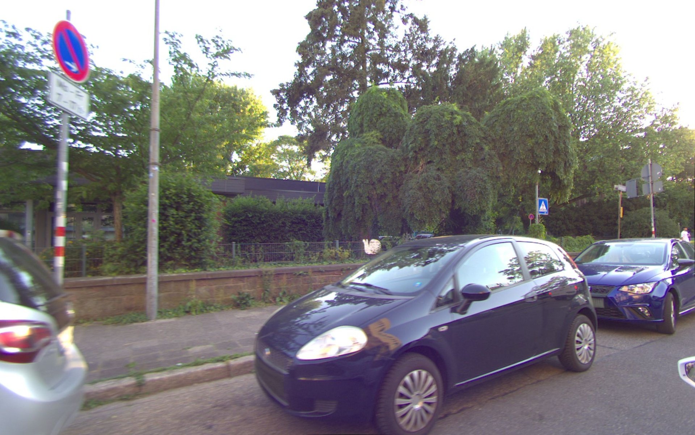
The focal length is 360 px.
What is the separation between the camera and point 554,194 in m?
11.5

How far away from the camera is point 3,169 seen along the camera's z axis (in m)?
8.65

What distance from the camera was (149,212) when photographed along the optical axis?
19.4 ft

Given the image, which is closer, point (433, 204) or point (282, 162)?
point (433, 204)

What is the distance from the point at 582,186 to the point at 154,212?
37389 millimetres

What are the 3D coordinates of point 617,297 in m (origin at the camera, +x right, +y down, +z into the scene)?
(4.01, 1.11, 5.35)

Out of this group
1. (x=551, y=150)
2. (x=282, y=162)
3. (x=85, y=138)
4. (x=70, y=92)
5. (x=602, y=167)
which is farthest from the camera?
(x=282, y=162)

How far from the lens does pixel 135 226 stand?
650cm

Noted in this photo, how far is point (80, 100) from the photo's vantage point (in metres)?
4.00

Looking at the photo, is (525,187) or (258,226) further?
(525,187)

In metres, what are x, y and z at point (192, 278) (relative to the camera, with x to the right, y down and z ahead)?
(-2.82, 1.00, 6.38)

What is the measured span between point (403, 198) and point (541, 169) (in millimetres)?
5096

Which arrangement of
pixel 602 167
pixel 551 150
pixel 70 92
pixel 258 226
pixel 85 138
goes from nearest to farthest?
1. pixel 70 92
2. pixel 85 138
3. pixel 551 150
4. pixel 258 226
5. pixel 602 167

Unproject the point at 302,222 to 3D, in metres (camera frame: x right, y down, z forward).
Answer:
(-2.16, 0.11, 16.11)

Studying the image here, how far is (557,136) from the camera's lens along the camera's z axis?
34.1 ft

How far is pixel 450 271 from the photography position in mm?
3090

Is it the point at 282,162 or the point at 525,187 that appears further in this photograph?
the point at 282,162

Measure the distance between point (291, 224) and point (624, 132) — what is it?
984 inches

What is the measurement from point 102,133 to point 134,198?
246 cm

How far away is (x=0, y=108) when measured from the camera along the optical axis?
7995 mm

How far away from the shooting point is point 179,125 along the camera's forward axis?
872cm

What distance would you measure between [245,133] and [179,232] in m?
5.46

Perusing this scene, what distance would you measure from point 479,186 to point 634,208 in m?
23.5
